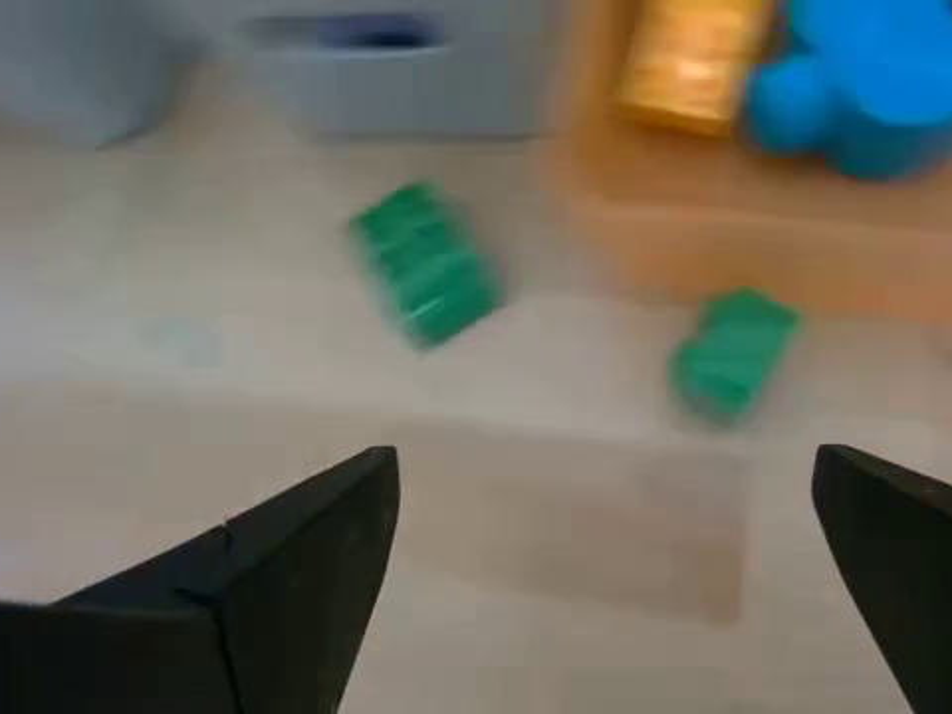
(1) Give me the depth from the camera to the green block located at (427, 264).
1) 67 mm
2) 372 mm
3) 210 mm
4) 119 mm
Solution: 3
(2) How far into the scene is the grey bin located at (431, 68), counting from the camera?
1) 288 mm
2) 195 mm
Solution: 2
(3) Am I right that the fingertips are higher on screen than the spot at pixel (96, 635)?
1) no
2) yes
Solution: 2
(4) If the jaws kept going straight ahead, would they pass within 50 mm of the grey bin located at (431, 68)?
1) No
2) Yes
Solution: 1
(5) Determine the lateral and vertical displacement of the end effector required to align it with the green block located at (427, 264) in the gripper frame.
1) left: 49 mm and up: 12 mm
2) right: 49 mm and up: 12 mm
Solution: 1
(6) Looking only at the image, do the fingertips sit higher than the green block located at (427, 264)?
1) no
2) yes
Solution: 1
